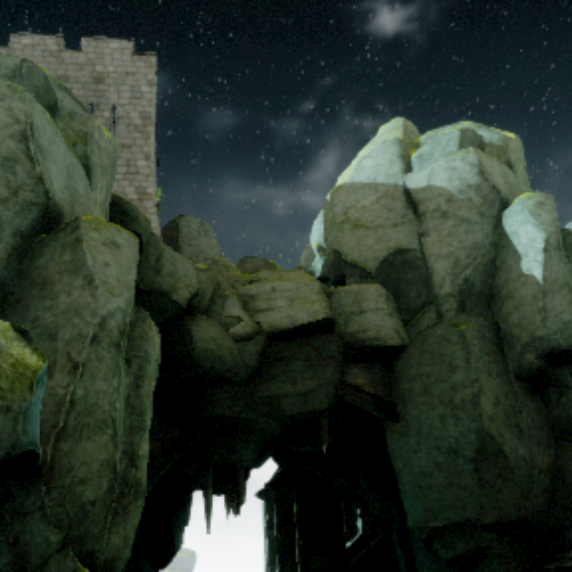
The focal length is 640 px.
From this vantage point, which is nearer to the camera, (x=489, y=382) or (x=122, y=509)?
(x=122, y=509)

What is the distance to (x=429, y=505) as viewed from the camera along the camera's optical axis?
20.6 metres

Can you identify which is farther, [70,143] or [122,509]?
[70,143]

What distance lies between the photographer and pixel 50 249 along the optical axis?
9918 millimetres

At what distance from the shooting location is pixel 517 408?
20.7 m

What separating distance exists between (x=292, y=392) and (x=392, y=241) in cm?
710

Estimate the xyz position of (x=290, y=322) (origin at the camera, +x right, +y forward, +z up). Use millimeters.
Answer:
(21, 21017, -1210)

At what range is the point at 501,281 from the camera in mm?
22263

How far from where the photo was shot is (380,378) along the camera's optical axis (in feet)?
73.0

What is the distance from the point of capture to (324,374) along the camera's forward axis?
21641 mm

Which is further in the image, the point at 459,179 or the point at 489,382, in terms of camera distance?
the point at 459,179

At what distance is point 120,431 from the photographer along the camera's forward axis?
937 cm

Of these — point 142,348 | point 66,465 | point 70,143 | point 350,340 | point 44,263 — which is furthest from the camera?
point 350,340

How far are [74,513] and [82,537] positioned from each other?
1.20ft

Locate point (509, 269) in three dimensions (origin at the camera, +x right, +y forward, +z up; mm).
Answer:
(7031, 22116, 522)

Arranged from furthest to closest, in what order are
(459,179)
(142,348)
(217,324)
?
(459,179)
(217,324)
(142,348)

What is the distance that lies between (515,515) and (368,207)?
486 inches

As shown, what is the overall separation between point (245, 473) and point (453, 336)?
343 inches

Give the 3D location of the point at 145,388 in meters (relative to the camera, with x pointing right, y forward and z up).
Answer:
(-2.56, 11.12, -1.84)

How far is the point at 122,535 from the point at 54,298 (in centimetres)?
402

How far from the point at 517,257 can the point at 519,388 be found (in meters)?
4.20

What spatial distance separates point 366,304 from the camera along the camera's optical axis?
2253cm

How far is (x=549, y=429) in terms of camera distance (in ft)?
69.3
